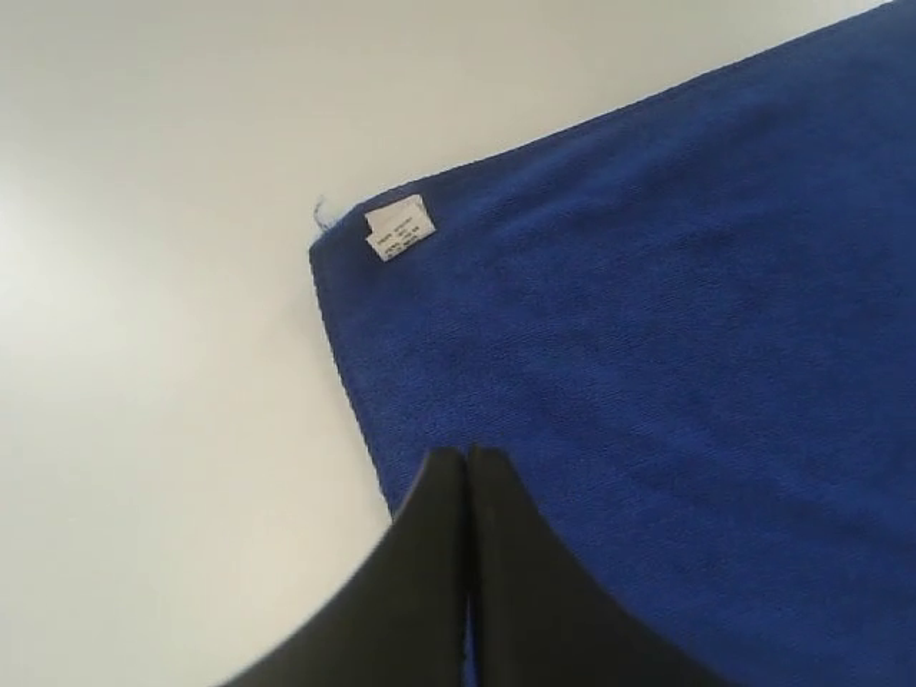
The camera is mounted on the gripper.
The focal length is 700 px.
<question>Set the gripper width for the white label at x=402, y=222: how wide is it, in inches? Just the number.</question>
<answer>1.1</answer>
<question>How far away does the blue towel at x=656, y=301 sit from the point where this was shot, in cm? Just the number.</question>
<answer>27.7</answer>
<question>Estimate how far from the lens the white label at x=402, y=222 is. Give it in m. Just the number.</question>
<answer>0.298</answer>
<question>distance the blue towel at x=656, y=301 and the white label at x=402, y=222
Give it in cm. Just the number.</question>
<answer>10.9</answer>
